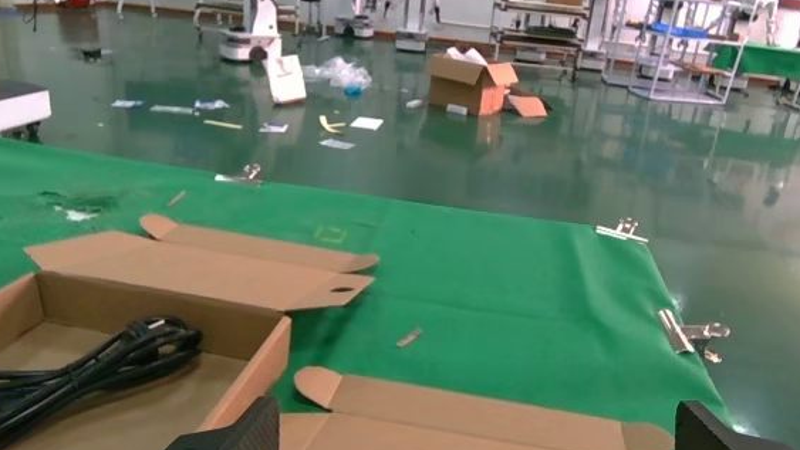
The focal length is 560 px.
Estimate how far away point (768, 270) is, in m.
2.629
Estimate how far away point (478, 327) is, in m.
0.587
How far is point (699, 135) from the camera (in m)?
4.704
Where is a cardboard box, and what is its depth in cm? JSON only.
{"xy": [395, 447], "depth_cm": 41.8}
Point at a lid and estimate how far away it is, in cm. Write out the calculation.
Location: (121, 257)
Edges: (43, 245), (352, 298)
Size in pixels = √((352 − 43)² + (298 − 245)²) = 314 px
Physical size ≈ 32.0 cm
Depth = focal length × physical size / size in pixels = 560 × 32.0 / 314 = 57.1 cm
